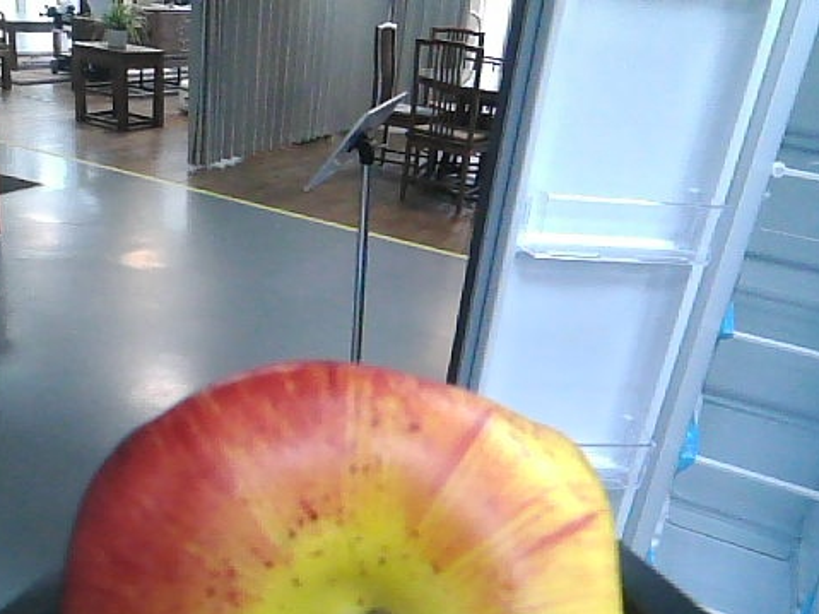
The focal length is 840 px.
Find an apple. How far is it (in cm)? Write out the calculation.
Position in the image: (342, 606)
Edge pixels: (65, 590), (619, 590)
Apparent size = 619 − 65 = 554 px
True size ≈ 6.1 cm
Distance = focal length × true size / apparent size = 840 × 6.1 / 554 = 9.2 cm
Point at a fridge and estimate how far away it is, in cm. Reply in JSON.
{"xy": [689, 300], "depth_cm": 128.6}
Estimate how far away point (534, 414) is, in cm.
134.9
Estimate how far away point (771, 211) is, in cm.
172.5
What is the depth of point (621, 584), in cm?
9.7
